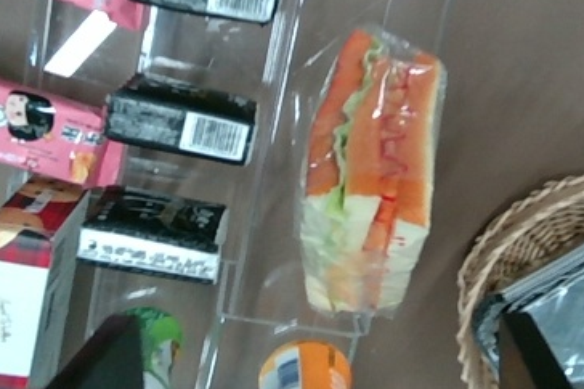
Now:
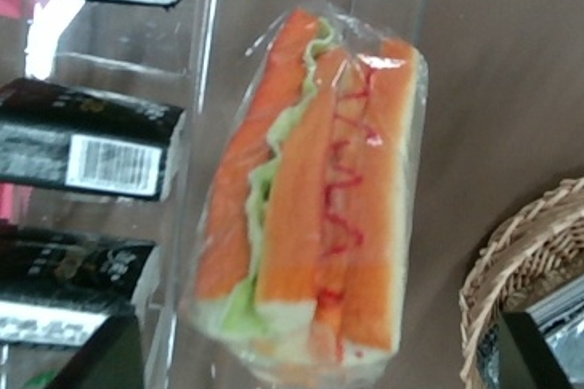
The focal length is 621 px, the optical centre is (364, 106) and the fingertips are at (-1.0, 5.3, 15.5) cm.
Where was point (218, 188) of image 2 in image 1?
[313, 138]
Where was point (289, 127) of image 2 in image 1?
[357, 104]
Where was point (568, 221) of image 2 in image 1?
[548, 211]
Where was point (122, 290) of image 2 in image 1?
[207, 234]
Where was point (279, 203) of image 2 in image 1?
[354, 147]
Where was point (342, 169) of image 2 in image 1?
[392, 131]
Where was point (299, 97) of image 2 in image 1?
[361, 86]
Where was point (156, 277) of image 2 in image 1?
[225, 232]
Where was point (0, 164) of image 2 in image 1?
[135, 131]
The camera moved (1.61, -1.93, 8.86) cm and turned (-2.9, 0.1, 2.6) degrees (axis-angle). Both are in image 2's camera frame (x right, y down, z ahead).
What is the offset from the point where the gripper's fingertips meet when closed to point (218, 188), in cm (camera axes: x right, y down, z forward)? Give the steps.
Same point in image 1: (313, 138)
Lens distortion: small
With the camera's turn undone = (313, 138) rotated by (2.9, -0.1, -2.6) degrees = (313, 109)
Shift in x = 313 − 218 = 95 px
Pixels from centre = 313 − 364 = -51 px
Depth = (focal length × move right − pixels from centre × move ahead) / shift = (621 × 1.61 − (-51) × 8.86) / 95 = (999.81 − (-451.86)) / 95 = 1451.67 / 95 = 15.3 cm
Right of the camera = (x − centre x) × depth / focal length = (218 − 364) × 15.3 / 621 = -3.6 cm
Down from the camera = (y − centre y) × depth / focal length = (188 − 106) × 15.3 / 621 = 2.0 cm
From the fingertips = (right, down, depth) − fingertips = (-3.6, 2.0, 15.3) − (-1.0, 5.3, 15.5) = (-2.6, -3.3, -0.2) cm
If I closed now, would that point be between the fingertips? no
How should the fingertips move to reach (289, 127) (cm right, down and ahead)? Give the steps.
Same point in image 1: (357, 104)
Lens distortion: small
With the camera's turn undone = (357, 104) rotated by (2.9, -0.1, -2.6) degrees = (355, 73)
Shift in x = 355 − 289 = 66 px
Pixels from centre = 355 − 364 = -9 px
Depth = (focal length × move right − pixels from centre × move ahead) / shift = (621 × 1.61 − (-9) × 8.86) / 66 = (999.81 − (-79.74)) / 66 = 1079.55 / 66 = 16.4 cm
Right of the camera = (x − centre x) × depth / focal length = (289 − 364) × 16.4 / 621 = -2.0 cm
Down from the camera = (y − centre y) × depth / focal length = (127 − 106) × 16.4 / 621 = 0.6 cm
From the fingertips = (right, down, depth) − fingertips = (-2.0, 0.6, 16.4) − (-1.0, 5.3, 15.5) = (-1.0, -4.7, 0.9) cm
If I closed now, would that point be between the fingertips? no
